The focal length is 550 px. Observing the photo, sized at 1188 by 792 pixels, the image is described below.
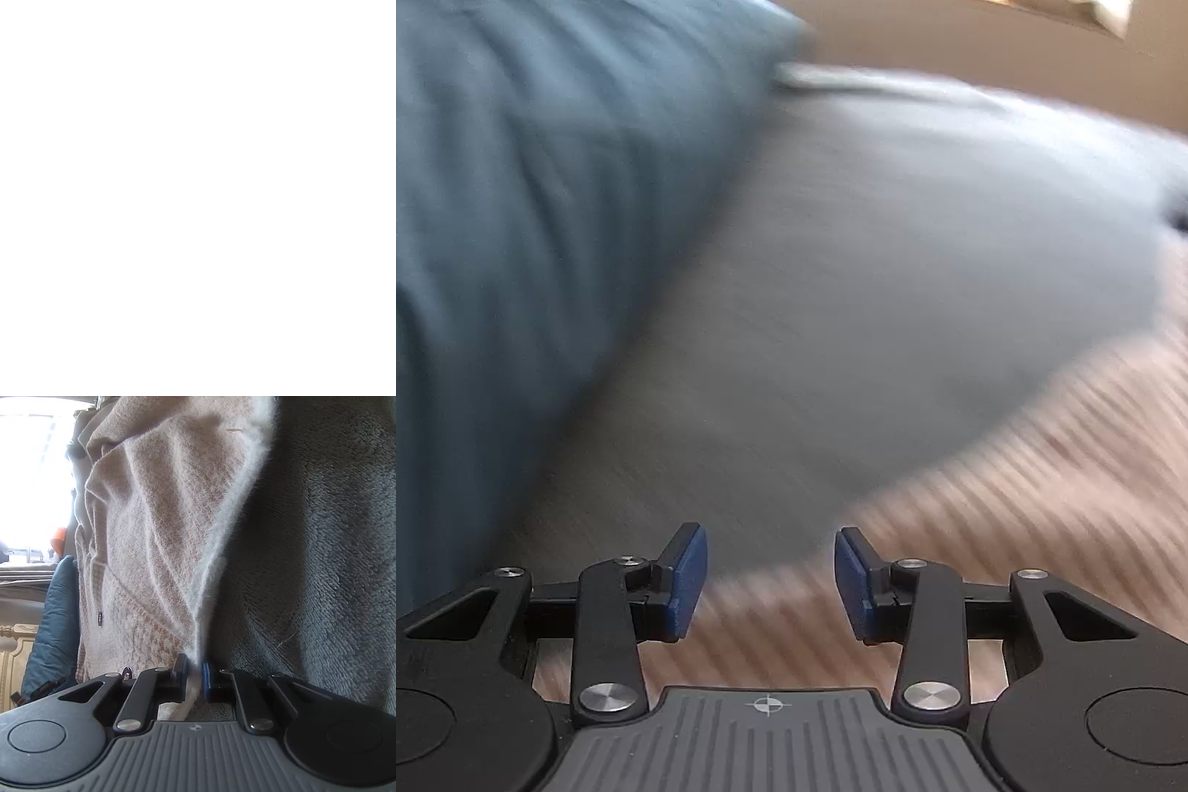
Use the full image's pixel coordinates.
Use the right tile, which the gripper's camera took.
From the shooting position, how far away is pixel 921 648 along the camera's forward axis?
0.07 metres

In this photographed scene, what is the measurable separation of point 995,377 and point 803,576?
17.4cm

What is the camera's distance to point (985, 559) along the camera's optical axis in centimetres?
23.2

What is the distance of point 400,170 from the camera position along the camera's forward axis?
0.483 feet

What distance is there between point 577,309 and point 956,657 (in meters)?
0.20

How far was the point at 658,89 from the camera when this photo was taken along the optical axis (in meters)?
0.30

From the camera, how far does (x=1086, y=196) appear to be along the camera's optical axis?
518mm

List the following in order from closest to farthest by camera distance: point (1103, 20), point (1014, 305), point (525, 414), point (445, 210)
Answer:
point (445, 210), point (525, 414), point (1014, 305), point (1103, 20)

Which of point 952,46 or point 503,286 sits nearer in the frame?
point 503,286

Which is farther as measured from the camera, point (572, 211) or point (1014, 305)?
point (1014, 305)

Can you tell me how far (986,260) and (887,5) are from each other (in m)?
1.19

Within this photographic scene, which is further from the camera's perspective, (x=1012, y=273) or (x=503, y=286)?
(x=1012, y=273)

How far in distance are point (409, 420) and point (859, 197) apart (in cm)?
41.3

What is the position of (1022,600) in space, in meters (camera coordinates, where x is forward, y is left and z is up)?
(0.085, -0.041, -0.036)

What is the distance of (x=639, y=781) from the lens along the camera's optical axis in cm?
4.6

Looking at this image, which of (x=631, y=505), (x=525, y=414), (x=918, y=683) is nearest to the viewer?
(x=918, y=683)

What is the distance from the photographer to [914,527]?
245 mm

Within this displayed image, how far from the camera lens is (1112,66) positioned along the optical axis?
121.1cm

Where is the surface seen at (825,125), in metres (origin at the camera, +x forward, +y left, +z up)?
(0.583, -0.040, 0.315)

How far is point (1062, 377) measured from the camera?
12.81 inches

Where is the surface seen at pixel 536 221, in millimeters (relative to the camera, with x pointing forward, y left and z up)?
(195, 102, 71)

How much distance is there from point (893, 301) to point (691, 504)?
0.20 metres

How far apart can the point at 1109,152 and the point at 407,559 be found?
34.40 inches
